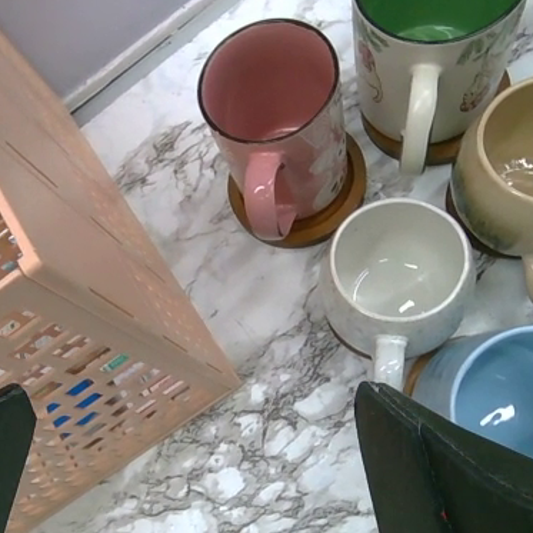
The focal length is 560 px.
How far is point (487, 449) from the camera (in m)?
0.096
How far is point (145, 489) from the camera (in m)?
0.426
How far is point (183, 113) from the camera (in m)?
0.497
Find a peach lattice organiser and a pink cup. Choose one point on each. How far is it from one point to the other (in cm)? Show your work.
Peach lattice organiser: pixel (50, 260), depth ≈ 17.9 cm
Pink cup: pixel (269, 96), depth ≈ 37.4 cm
Offset in the image plane ≈ 15.9 cm
Depth offset = 37.4 − 17.9 = 19.5 cm
Straight-line distance = √(offset in the image plane² + depth offset²) = √(15.9² + 19.5²) = 25.2 cm
